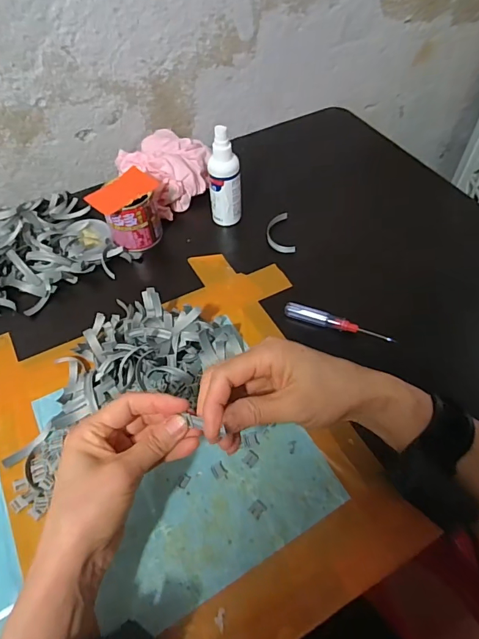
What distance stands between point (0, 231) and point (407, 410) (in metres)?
0.507

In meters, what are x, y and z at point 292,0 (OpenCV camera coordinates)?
(0.075, -0.446, 0.585)

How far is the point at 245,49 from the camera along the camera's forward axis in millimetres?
601

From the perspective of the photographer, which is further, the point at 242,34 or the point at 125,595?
the point at 242,34

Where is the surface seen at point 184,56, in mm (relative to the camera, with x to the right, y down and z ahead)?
(-75, -356, 566)

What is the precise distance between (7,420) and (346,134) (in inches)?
26.10

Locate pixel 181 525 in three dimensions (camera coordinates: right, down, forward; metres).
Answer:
(-0.049, 0.174, 0.354)

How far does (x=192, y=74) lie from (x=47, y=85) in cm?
19.4

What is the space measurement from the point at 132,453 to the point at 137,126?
0.488 metres

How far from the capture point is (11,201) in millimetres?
590

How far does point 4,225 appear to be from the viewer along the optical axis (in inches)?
20.69

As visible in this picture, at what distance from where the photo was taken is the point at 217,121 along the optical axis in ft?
2.158

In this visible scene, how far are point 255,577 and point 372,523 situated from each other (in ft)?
0.349

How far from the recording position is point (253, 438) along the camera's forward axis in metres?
0.396

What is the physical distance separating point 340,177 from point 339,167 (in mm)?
18

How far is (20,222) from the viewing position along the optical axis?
52.9cm

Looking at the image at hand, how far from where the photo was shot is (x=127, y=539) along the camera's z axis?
0.345 metres

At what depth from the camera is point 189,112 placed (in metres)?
0.623

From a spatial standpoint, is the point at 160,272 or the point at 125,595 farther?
the point at 160,272

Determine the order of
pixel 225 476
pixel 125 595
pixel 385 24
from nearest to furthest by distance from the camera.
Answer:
pixel 125 595, pixel 225 476, pixel 385 24

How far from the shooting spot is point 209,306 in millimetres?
489

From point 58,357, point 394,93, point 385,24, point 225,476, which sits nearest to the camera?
point 225,476

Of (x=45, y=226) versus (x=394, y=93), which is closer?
(x=45, y=226)
